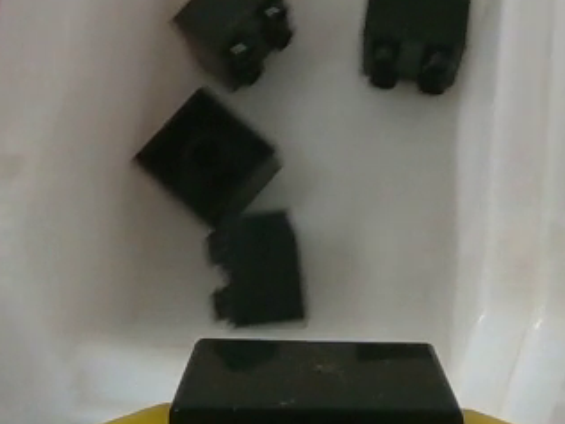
At what distance from the camera does the spot at pixel (355,282) appear?
=> 222 mm.
How long would a straight line from the spot at pixel (0,383) to the spot at pixel (47,334) be?
=> 27 mm.
how far is it the spot at pixel (73,171) to the spot at pixel (111,98)
=> 27 mm.
How far apart, point to point, are the spot at pixel (355,282) and the spot at pixel (441,91)?
=> 68 mm.
Looking at this photo, would you say the spot at pixel (441,91) is nearer to the camera than the spot at pixel (0,383)? True or false?
=> False.
Distance of the spot at pixel (111,98) from the lens?
=> 196 mm.
Which one's further back, the spot at pixel (414,173) or the spot at pixel (47,334)?
=> The spot at pixel (414,173).
